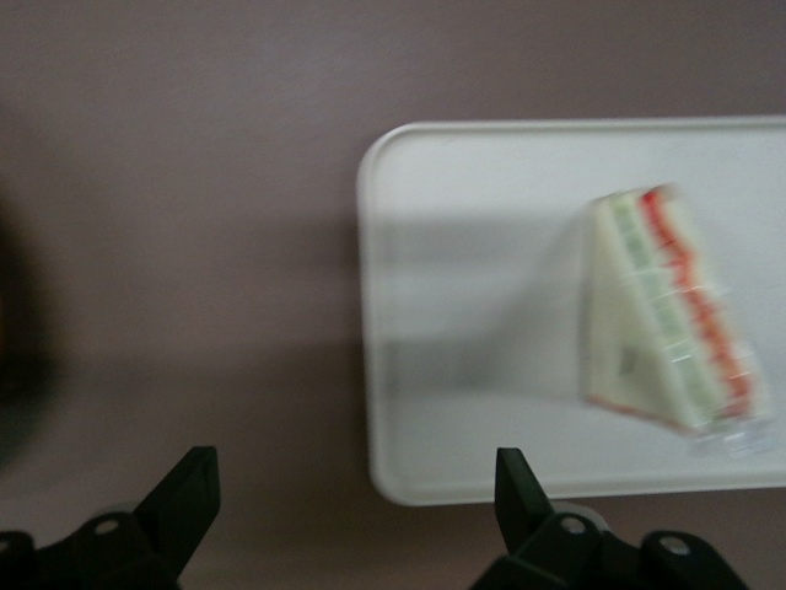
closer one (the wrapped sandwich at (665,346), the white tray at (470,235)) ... the wrapped sandwich
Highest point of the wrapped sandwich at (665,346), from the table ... 105mm
